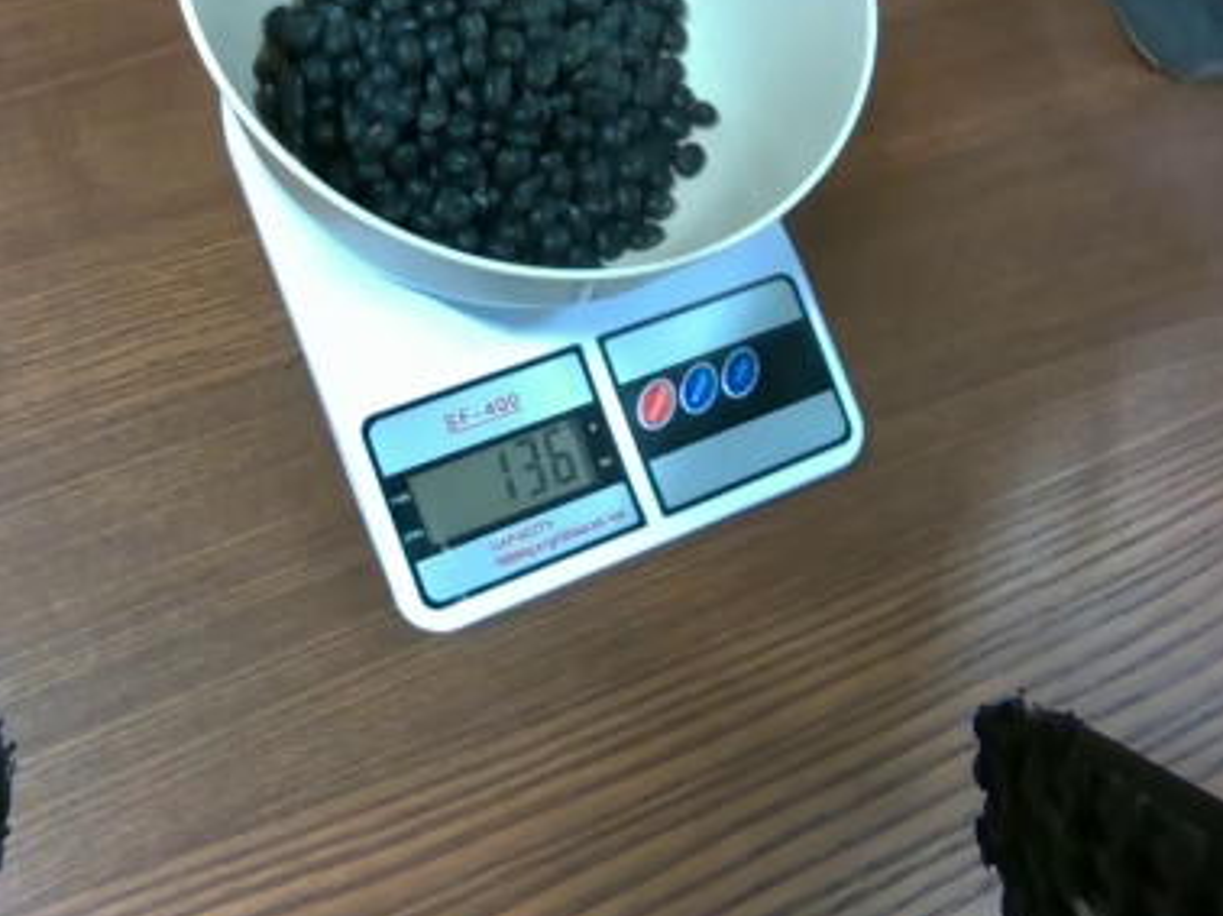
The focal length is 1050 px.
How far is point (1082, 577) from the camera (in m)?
0.342
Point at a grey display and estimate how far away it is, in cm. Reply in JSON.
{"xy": [532, 467], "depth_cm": 29.5}
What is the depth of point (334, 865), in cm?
27.6
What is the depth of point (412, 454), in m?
0.288
